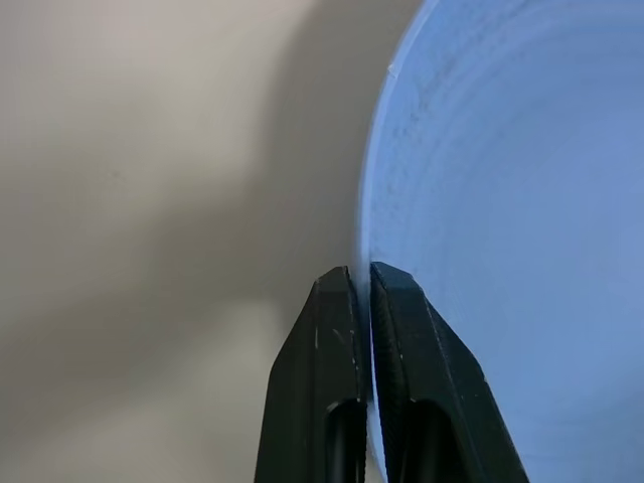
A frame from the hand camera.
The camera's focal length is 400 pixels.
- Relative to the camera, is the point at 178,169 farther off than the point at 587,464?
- No
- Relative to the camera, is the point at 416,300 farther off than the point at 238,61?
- No
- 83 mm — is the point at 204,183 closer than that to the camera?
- No
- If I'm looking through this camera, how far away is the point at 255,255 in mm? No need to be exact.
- 110 mm
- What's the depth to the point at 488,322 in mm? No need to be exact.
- 125 mm
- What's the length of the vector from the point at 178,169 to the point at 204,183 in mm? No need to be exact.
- 8 mm
